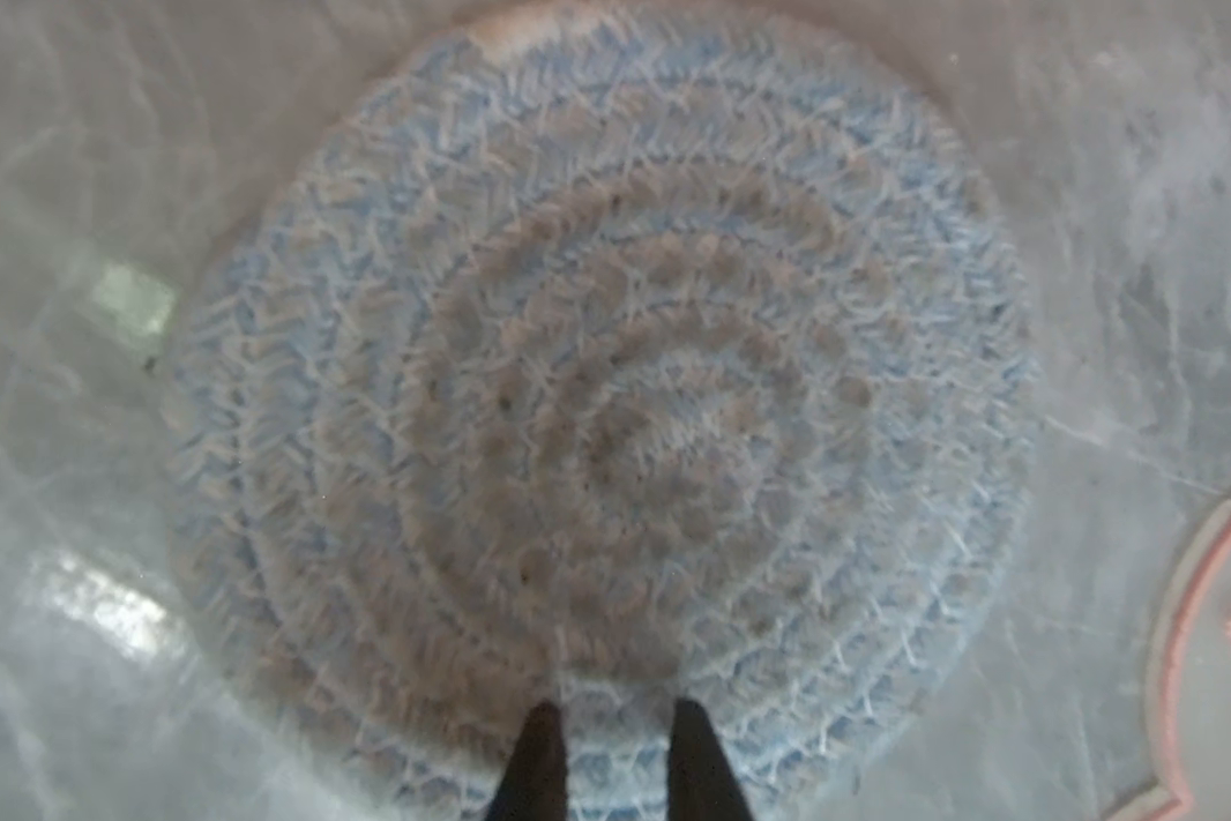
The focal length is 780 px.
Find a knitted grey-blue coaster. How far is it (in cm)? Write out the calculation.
Location: (603, 364)
Endpoints: (326, 757), (914, 94)
Span in pixels = √((914 - 326)² + (757 - 94)²) = 886 px
True span ≈ 10.8 cm
Distance = focal length × true span / span in pixels = 780 × 10.8 / 886 = 9.5 cm
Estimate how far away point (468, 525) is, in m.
0.095
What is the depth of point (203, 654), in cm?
9.5
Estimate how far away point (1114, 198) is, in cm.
10.7
